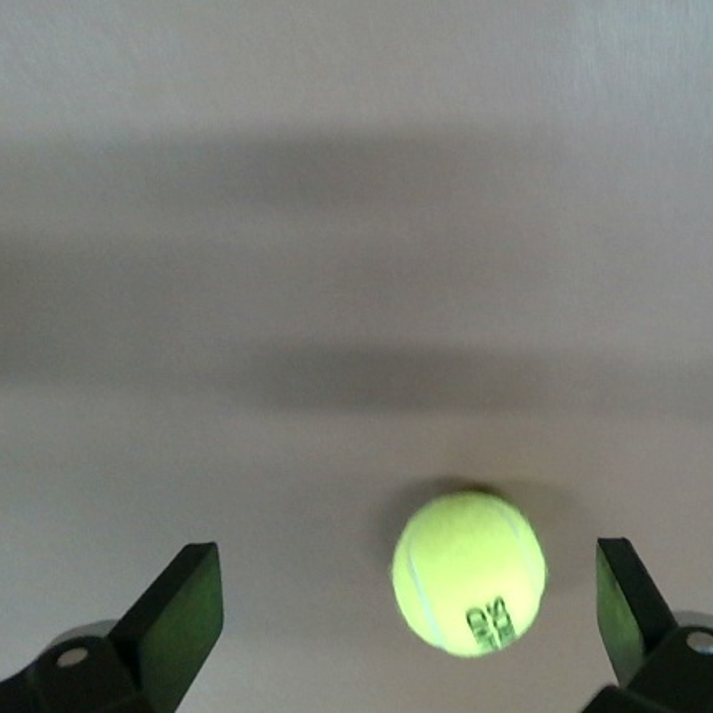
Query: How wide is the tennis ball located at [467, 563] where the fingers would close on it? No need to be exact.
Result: From the image, the width of the tennis ball located at [467, 563] is estimated at 0.06 metres.
